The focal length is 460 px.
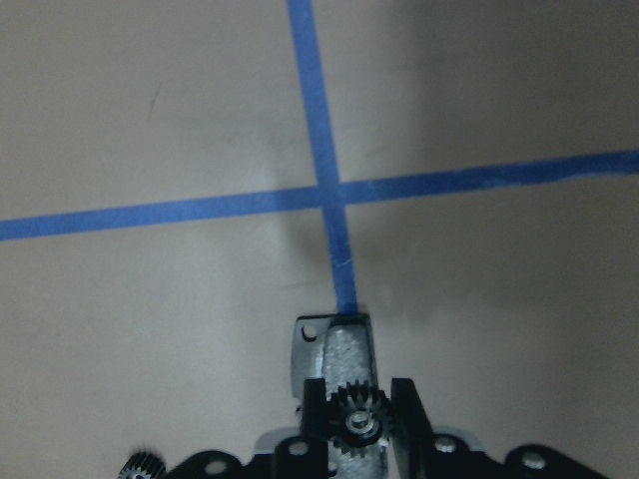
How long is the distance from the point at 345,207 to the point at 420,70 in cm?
6.1

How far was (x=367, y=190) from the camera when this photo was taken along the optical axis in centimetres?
19.1

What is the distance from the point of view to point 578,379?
205mm

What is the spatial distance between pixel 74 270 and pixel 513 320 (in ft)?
0.646

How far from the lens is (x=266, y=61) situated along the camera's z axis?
182 millimetres

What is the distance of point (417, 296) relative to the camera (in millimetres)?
199

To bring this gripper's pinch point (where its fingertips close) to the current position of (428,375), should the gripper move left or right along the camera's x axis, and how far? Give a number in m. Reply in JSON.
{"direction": "right", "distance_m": 0.035}

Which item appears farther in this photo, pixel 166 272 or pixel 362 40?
pixel 166 272

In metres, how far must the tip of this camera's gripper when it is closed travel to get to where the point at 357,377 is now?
0.036

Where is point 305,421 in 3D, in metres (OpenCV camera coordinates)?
(-0.005, 0.051, 0.130)

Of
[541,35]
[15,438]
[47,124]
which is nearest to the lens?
[541,35]

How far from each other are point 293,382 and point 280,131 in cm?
11.3

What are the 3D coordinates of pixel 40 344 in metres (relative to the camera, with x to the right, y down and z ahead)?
(-0.136, 0.050, 0.223)

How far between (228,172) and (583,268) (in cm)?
15.4

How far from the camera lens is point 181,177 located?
0.644ft

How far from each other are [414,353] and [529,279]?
0.058 meters

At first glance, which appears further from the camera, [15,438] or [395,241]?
[15,438]

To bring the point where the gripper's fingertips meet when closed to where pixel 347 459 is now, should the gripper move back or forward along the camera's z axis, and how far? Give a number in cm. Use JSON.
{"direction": "back", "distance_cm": 5.2}

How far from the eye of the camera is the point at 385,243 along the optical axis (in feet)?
0.641

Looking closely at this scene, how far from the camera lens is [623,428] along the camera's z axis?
0.686ft

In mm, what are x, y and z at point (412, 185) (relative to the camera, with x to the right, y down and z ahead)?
(37, -23, 189)

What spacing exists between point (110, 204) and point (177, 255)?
0.119 feet

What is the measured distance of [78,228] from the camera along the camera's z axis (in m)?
0.206

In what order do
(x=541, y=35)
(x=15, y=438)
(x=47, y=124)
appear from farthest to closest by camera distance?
(x=15, y=438), (x=47, y=124), (x=541, y=35)

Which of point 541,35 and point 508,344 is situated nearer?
point 541,35

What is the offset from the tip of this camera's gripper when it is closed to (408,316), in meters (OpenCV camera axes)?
(0.025, -0.025, 0.041)

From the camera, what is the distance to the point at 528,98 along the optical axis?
178 millimetres
